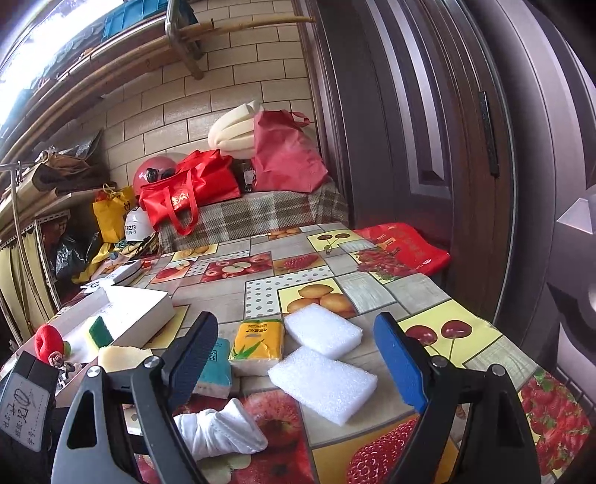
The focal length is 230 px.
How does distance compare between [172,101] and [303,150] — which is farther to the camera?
[172,101]

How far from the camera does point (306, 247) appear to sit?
0.562 metres

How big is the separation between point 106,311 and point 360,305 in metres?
0.506

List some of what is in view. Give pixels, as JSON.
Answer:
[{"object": "red soft toy", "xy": [46, 342]}, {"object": "green-backed sponge", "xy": [100, 331]}]

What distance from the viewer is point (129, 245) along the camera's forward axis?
0.860 m

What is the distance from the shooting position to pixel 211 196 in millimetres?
791

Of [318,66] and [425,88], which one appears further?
[318,66]

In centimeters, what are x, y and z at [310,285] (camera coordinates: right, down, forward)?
(2.5, 5.6, 39.0)

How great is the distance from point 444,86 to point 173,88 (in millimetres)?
1268

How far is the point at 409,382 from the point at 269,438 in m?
0.142

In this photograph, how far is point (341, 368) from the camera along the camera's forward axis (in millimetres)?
183

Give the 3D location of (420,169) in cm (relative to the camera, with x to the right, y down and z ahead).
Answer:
(40.7, -26.9, 63.4)

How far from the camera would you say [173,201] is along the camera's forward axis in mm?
760

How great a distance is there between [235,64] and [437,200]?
119.0cm

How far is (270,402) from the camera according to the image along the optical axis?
0.179m

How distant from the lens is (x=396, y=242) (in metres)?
0.719

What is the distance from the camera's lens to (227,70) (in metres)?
0.909

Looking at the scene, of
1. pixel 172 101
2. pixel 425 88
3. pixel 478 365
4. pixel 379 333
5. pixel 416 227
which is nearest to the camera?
pixel 379 333
